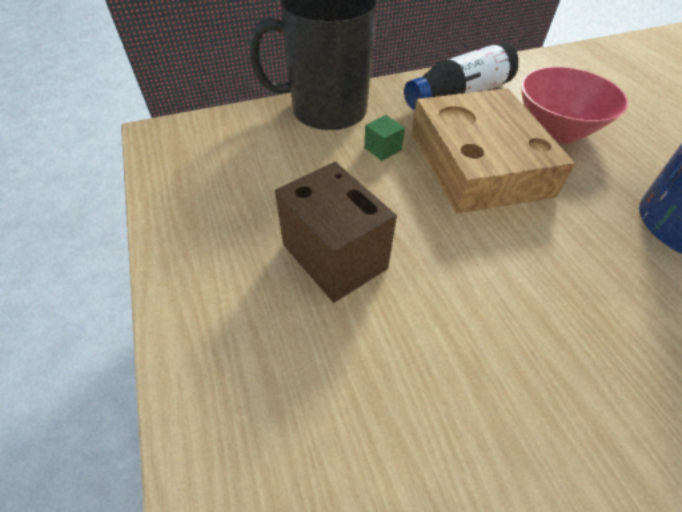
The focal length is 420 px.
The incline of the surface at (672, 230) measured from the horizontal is 88°.
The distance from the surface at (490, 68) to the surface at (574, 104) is 3.8 inches.
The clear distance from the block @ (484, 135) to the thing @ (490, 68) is 0.7 inches.
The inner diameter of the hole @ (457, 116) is 1.4 inches.
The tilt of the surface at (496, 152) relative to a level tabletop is 0°.
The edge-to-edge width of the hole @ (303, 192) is 0.5 inches.
